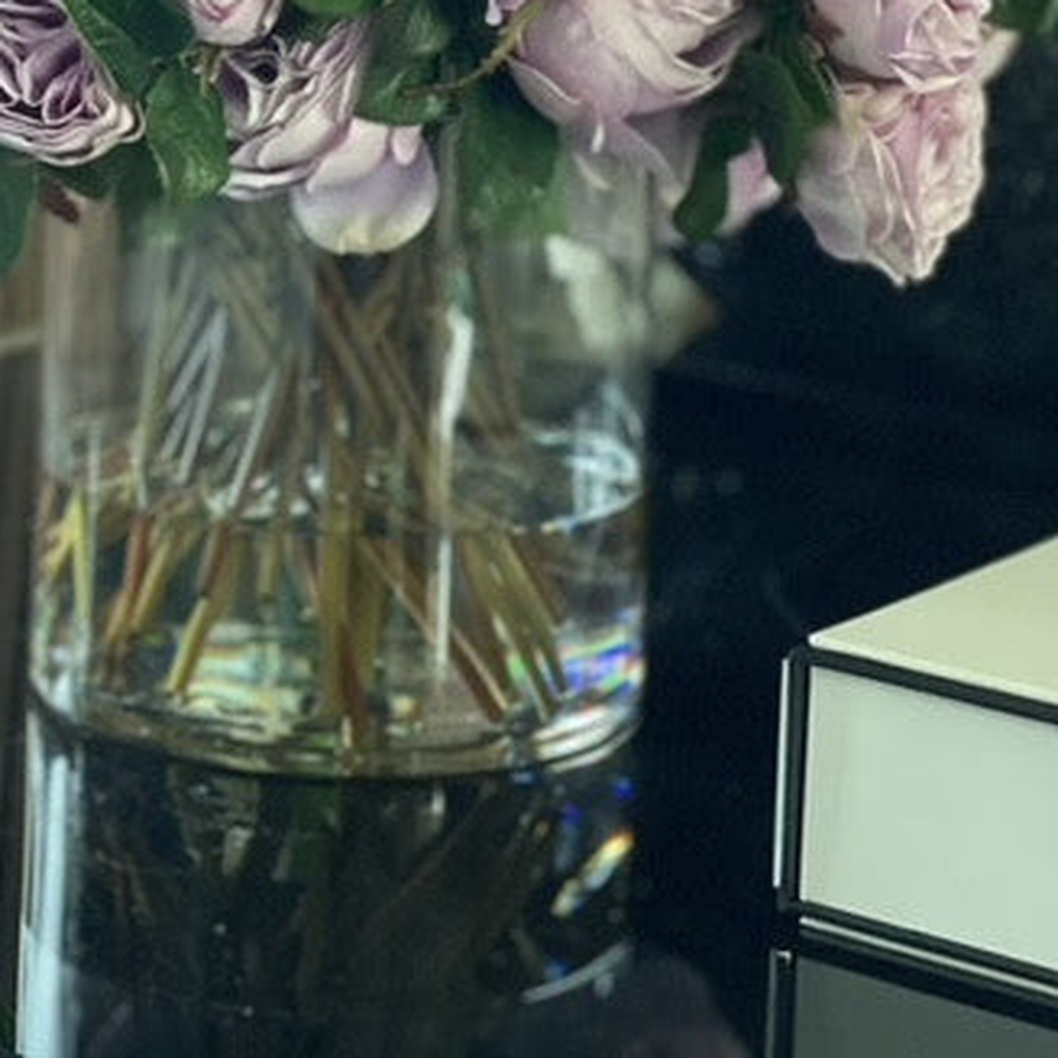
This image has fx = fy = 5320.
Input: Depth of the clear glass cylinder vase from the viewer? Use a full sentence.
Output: The camera's distance to the clear glass cylinder vase comes out to 5.4 ft.
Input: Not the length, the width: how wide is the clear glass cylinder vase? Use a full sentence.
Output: The physical width of the clear glass cylinder vase comes out to 0.6 ft.
